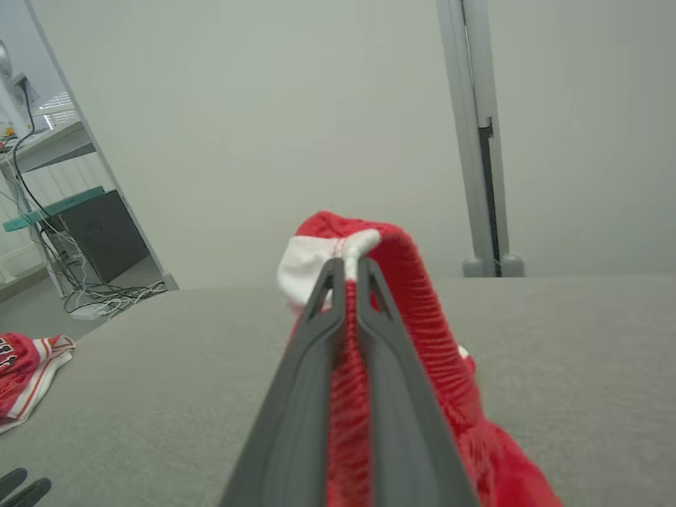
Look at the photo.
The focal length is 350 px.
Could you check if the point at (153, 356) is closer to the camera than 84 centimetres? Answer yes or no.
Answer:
Yes
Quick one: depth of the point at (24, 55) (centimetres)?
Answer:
117 centimetres
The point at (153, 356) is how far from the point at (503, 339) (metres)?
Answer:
0.40 metres
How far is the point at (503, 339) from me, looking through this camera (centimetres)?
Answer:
29 centimetres
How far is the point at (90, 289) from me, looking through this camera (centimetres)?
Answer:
182 centimetres
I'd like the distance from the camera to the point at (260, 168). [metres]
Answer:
0.78 metres
